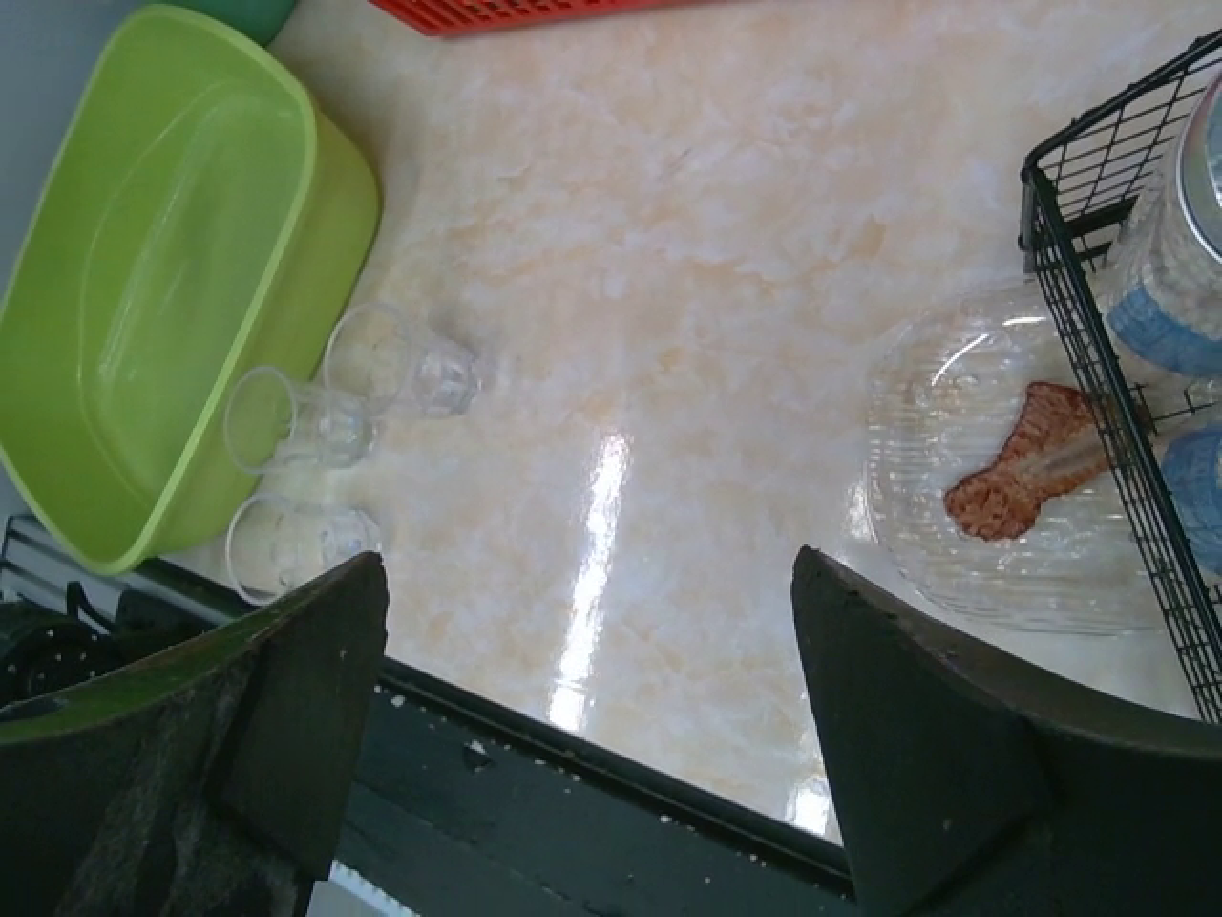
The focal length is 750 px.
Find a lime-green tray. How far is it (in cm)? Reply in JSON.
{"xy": [197, 243], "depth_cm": 59.2}
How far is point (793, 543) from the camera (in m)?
0.357
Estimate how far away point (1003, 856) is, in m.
0.072
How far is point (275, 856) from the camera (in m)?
0.096
